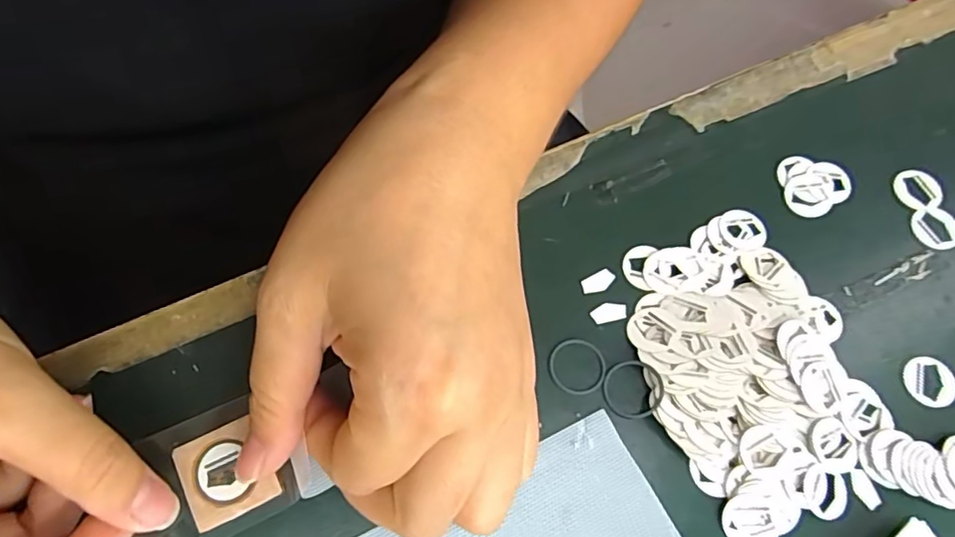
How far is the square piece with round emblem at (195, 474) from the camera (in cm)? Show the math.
Edge pixels: (191, 515), (277, 475)
Physical span ≈ 3.1 cm
Span in pixels = √((277 - 191)² + (515 - 475)²) = 95 px
Focal length ≈ 570 px
Depth = focal length · physical span / span in pixels = 570 · 3.1 / 95 = 18.6 cm
